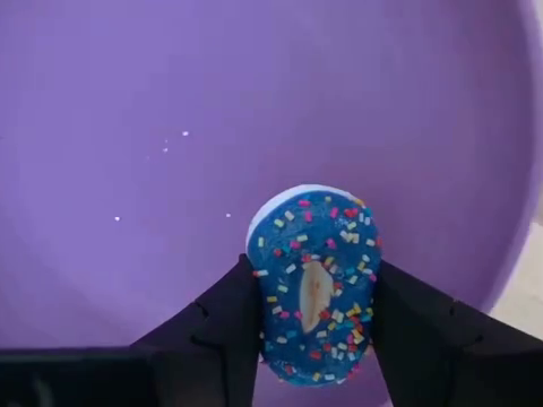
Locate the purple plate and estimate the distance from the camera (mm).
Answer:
[84,170], 126 mm

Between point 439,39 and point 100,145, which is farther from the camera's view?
point 100,145

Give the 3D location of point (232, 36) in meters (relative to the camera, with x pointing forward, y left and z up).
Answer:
(0.109, 0.011, 0.049)

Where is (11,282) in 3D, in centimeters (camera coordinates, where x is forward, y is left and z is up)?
(12.2, 8.6, -2.6)

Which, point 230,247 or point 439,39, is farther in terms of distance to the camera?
point 230,247

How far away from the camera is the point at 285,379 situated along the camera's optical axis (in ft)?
0.285

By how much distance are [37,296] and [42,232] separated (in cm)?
2.2

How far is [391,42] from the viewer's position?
0.101 m

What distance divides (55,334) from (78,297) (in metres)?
0.013

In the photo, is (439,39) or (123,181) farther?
(123,181)

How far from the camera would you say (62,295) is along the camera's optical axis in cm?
12.7

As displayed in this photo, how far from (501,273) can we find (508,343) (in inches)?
1.90

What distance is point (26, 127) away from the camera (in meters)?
0.124

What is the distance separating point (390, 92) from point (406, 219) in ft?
0.123

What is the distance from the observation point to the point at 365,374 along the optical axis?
0.382ft

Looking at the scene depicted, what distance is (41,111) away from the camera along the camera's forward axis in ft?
0.404

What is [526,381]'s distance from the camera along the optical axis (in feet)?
0.144

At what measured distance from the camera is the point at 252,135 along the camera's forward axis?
4.51 inches
